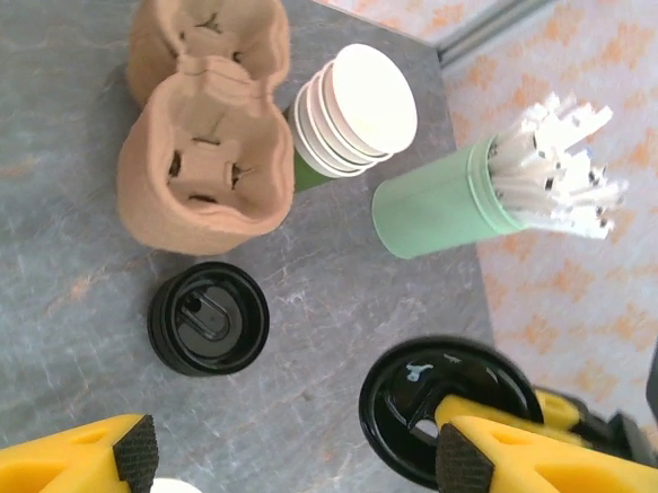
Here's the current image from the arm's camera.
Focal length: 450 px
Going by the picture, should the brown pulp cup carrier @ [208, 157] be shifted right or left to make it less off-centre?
right
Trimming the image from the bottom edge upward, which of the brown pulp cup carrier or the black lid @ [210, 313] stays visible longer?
the brown pulp cup carrier
